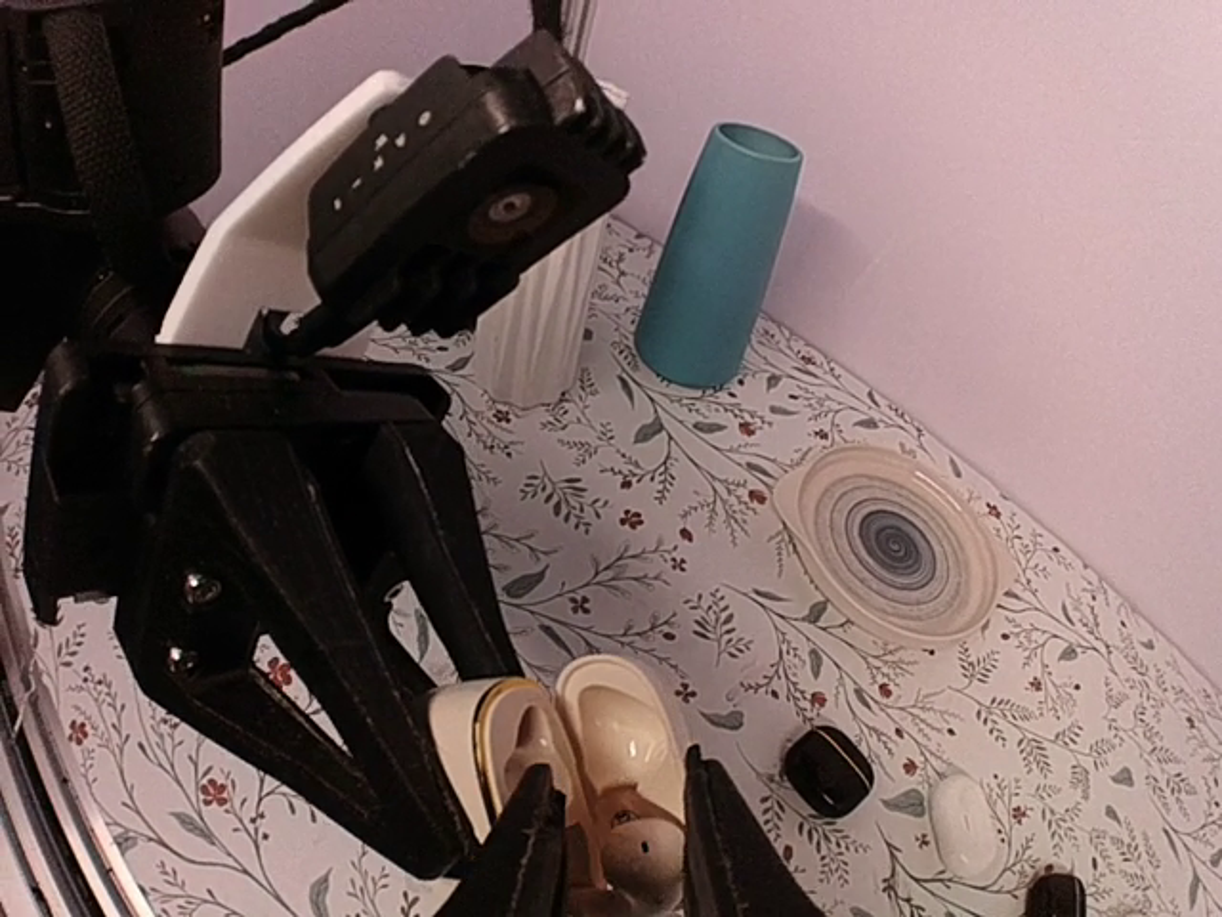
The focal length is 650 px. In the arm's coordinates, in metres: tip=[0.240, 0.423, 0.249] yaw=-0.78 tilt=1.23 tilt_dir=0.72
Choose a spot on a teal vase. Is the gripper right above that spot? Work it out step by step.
Teal vase: at (722, 243)
Where the gripper would land: (608, 806)
Gap right in the picture ≈ 0.101 m
Gap up in the picture ≈ 0.403 m
Picture right, in the arm's axes = (cos(yaw), sin(yaw)) = (cos(-0.78), sin(-0.78)) = (0.711, -0.703)
Picture up, in the arm's axes = (-sin(yaw), cos(yaw)) = (0.703, 0.711)
Move = gap right · picture right + gap up · picture up = 0.101 · (0.711, -0.703) + 0.403 · (0.703, 0.711) = (0.355, 0.216) m
Goal = tip + move = (0.240, 0.423) + (0.355, 0.216) = (0.595, 0.639) m
Distance to move = √(0.355² + 0.216²) = 0.416 m
Lined up (within 0.02 m)? 0.416 ≥ 0.02, so no
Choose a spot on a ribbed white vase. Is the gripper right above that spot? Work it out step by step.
Ribbed white vase: at (527, 339)
Where the gripper would land: (608, 806)
Gap right in the picture ≈ -0.029 m
Gap up in the picture ≈ 0.345 m
Picture right, in the arm's axes = (cos(yaw), sin(yaw)) = (cos(-0.78), sin(-0.78)) = (0.711, -0.703)
Picture up, in the arm's axes = (-sin(yaw), cos(yaw)) = (0.703, 0.711)
Move = gap right · picture right + gap up · picture up = -0.029 · (0.711, -0.703) + 0.345 · (0.703, 0.711) = (0.222, 0.266) m
Goal = tip + move = (0.240, 0.423) + (0.222, 0.266) = (0.462, 0.689) m
Distance to move = √(0.222² + 0.266²) = 0.346 m
Lined up (within 0.02 m)? 0.346 ≥ 0.02, so no
